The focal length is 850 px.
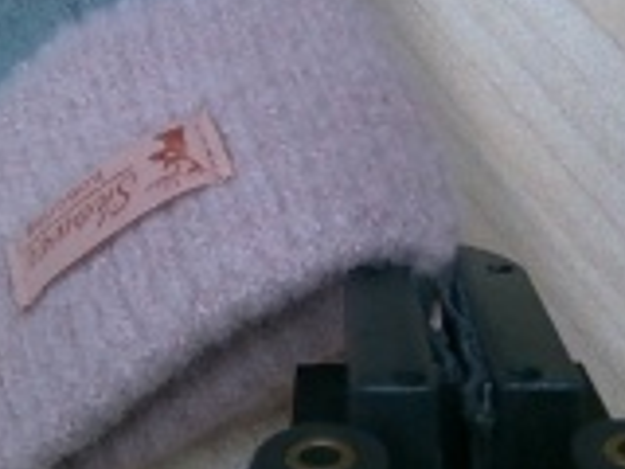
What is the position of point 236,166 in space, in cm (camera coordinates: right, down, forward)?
(-0.9, -0.9, 10.9)

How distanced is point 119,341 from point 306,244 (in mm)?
25

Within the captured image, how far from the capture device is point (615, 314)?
0.135m

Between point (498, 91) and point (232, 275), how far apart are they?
6.7cm

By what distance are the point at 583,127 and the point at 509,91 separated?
0.046 feet

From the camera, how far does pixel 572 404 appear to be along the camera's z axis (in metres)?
0.073

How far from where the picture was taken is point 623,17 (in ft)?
0.482

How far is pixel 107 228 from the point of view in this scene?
107 mm

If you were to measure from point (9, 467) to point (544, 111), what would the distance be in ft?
0.326

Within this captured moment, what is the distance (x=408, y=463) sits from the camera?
74 millimetres

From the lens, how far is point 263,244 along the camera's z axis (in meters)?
0.104

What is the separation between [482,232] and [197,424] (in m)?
0.055

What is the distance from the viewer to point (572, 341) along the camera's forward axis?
13.4 cm

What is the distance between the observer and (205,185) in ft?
0.352

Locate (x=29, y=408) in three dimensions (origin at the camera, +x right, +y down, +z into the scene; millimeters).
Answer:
(-33, 21, 102)

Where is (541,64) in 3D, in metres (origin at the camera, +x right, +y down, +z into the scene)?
(0.040, -0.029, 0.146)

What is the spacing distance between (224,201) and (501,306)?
38 millimetres

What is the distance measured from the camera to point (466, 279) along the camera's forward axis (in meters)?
0.093
